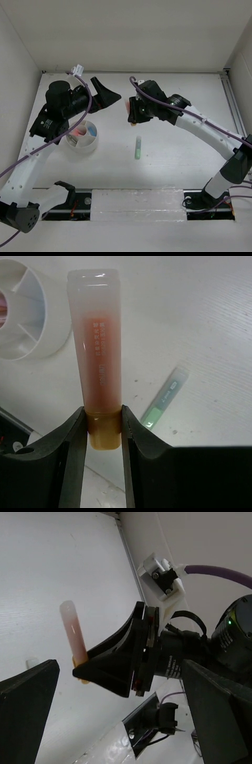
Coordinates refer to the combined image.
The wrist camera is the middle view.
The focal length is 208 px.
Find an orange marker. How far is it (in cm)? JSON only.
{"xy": [98, 340], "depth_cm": 10.6}
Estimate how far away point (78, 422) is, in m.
0.110
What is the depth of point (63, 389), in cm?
41.0
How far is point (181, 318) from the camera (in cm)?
32.0
